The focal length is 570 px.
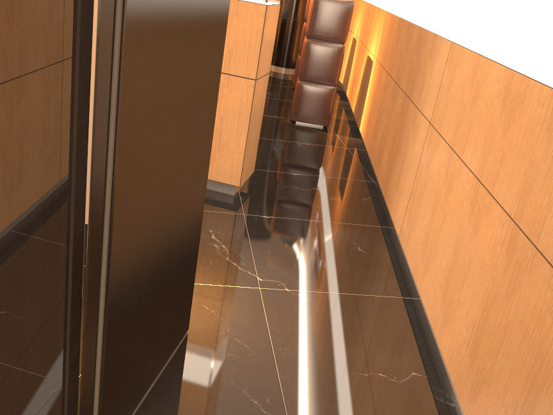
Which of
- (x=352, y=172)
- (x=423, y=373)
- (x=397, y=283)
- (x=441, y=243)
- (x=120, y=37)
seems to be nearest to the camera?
(x=120, y=37)

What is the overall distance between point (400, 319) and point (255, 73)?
77.6 inches

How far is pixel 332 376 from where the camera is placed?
2.65 meters

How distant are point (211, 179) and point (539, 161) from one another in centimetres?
273

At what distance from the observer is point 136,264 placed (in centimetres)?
85

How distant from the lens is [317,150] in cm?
594

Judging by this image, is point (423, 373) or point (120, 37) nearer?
point (120, 37)

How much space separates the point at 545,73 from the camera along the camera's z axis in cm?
216

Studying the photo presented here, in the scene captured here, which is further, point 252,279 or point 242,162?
point 242,162

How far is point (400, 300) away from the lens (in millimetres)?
3390

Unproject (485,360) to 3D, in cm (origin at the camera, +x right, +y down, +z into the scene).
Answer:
(83, 61, 228)

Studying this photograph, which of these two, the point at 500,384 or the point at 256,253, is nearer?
the point at 500,384

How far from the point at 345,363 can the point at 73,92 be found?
7.86ft

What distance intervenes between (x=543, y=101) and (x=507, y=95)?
0.36m

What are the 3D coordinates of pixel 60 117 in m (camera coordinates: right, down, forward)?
(-0.22, -0.09, 0.57)

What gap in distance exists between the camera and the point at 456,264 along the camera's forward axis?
2.78 m

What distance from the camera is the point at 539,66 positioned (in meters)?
2.22

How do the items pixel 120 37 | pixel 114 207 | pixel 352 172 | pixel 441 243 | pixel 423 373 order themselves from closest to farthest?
pixel 120 37
pixel 114 207
pixel 423 373
pixel 441 243
pixel 352 172

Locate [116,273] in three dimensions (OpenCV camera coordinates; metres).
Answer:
(-0.22, 0.09, 0.78)

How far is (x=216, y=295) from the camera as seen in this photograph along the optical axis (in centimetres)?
311

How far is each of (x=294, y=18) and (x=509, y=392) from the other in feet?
27.8

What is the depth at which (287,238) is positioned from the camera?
3.91m

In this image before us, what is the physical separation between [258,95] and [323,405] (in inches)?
95.9
